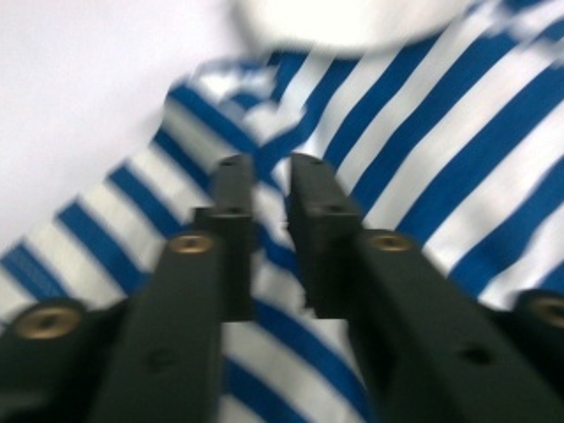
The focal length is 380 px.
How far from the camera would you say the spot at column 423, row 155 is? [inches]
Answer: Somewhere near 5.2 inches.
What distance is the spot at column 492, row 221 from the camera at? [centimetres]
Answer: The camera is 12.8 centimetres from the spot at column 492, row 221.
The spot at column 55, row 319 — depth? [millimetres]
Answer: It's roughly 58 millimetres from the lens.
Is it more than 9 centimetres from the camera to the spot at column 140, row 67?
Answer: Yes
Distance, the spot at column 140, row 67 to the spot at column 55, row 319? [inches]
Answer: Roughly 4.2 inches.
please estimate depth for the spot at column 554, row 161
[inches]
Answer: Around 5.4 inches.
